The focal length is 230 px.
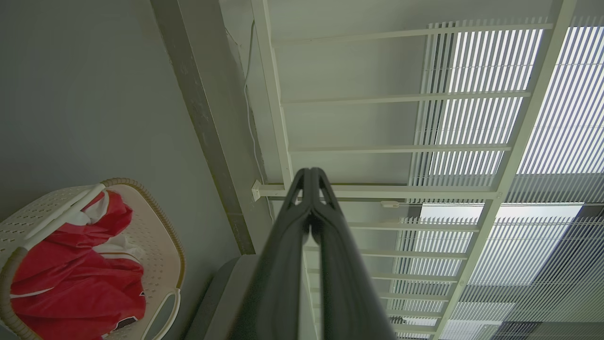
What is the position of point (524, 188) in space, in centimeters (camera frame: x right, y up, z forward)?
(99.1, -12.0, 97.0)

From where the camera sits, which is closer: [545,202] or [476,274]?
[545,202]

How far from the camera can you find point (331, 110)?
976 mm

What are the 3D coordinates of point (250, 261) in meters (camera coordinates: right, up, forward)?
(-0.174, -0.345, 0.778)

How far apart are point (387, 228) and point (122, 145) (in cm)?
102.8

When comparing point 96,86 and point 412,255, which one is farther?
point 412,255

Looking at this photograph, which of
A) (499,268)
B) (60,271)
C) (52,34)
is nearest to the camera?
(60,271)

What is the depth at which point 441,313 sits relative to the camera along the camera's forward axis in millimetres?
1224

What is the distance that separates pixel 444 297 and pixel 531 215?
0.59 m

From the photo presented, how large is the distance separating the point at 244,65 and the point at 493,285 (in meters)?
1.73

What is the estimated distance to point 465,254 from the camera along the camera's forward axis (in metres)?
1.01

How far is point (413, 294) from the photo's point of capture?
4.099ft

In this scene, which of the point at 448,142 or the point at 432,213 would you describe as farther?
the point at 432,213

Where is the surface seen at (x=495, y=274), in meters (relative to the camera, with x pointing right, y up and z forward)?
(1.053, -0.614, 1.181)

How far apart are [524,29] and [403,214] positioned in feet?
2.62

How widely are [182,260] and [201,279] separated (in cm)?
33.3

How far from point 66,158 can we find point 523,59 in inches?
47.86

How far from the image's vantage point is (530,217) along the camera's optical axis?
1.00 metres

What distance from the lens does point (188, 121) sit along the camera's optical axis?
2.307 ft

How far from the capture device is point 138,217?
0.42 meters

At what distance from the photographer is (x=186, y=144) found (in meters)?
0.69

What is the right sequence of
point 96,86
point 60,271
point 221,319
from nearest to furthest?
point 60,271, point 96,86, point 221,319

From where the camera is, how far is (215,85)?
729 millimetres
